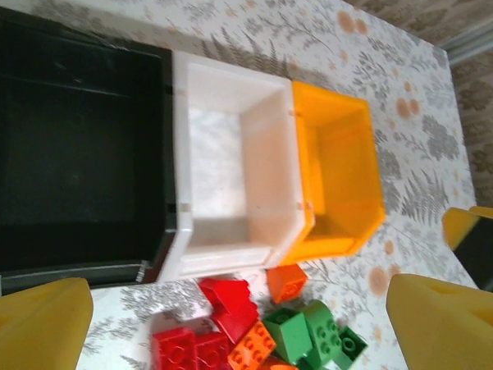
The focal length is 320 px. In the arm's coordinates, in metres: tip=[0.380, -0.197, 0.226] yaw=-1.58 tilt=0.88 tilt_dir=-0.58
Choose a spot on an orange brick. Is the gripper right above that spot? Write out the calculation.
Orange brick: pixel (285, 280)
Going straight down, the gripper lands at: (113, 272)
Offset right in the image ≈ 0.172 m
Offset up in the image ≈ -0.014 m
Image right, in the arm's axes = (cos(yaw), sin(yaw)) = (cos(-1.58), sin(-1.58)) = (-0.009, -1.000)
Image up, in the arm's axes = (-sin(yaw), cos(yaw)) = (1.000, -0.009)
Move = offset right * image right + offset up * image up = 0.172 * (-0.009, -1.000) + (-0.014) * (1.000, -0.009) = (-0.016, -0.172) m
Target = tip + move = (0.380, -0.197) + (-0.016, -0.172) = (0.364, -0.369) m
Distance to move = sqrt((-0.016)^2 + (-0.172)^2) = 0.173 m
Lined up (within 0.02 m)? 0.173 >= 0.02, so no
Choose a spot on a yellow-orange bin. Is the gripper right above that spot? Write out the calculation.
Yellow-orange bin: pixel (339, 160)
Going straight down, the gripper lands at: (113, 272)
Offset right in the image ≈ 0.260 m
Offset up in the image ≈ 0.124 m
Image right, in the arm's axes = (cos(yaw), sin(yaw)) = (cos(-1.58), sin(-1.58)) = (-0.009, -1.000)
Image up, in the arm's axes = (-sin(yaw), cos(yaw)) = (1.000, -0.009)
Move = offset right * image right + offset up * image up = 0.260 * (-0.009, -1.000) + 0.124 * (1.000, -0.009) = (0.122, -0.261) m
Target = tip + move = (0.380, -0.197) + (0.122, -0.261) = (0.502, -0.458) m
Distance to move = sqrt(0.122^2 + (-0.261)^2) = 0.288 m
Lined up (within 0.02 m)? 0.288 >= 0.02, so no
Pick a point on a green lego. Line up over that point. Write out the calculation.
Green lego: pixel (285, 325)
Going straight down, the gripper lands at: (113, 272)
Offset right in the image ≈ 0.169 m
Offset up in the image ≈ -0.056 m
Image right, in the arm's axes = (cos(yaw), sin(yaw)) = (cos(-1.58), sin(-1.58)) = (-0.009, -1.000)
Image up, in the arm's axes = (-sin(yaw), cos(yaw)) = (1.000, -0.009)
Move = offset right * image right + offset up * image up = 0.169 * (-0.009, -1.000) + (-0.056) * (1.000, -0.009) = (-0.058, -0.168) m
Target = tip + move = (0.380, -0.197) + (-0.058, -0.168) = (0.322, -0.365) m
Distance to move = sqrt((-0.058)^2 + (-0.168)^2) = 0.178 m
Lined up already (within 0.02 m)? 0.178 >= 0.02, so no
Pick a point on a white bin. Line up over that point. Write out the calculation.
White bin: pixel (239, 177)
Going straight down, the gripper lands at: (113, 272)
Offset right in the image ≈ 0.132 m
Offset up in the image ≈ 0.094 m
Image right, in the arm's axes = (cos(yaw), sin(yaw)) = (cos(-1.58), sin(-1.58)) = (-0.009, -1.000)
Image up, in the arm's axes = (-sin(yaw), cos(yaw)) = (1.000, -0.009)
Move = offset right * image right + offset up * image up = 0.132 * (-0.009, -1.000) + 0.094 * (1.000, -0.009) = (0.093, -0.133) m
Target = tip + move = (0.380, -0.197) + (0.093, -0.133) = (0.473, -0.330) m
Distance to move = sqrt(0.093^2 + (-0.133)^2) = 0.162 m
Lined up already (within 0.02 m)? 0.162 >= 0.02, so no
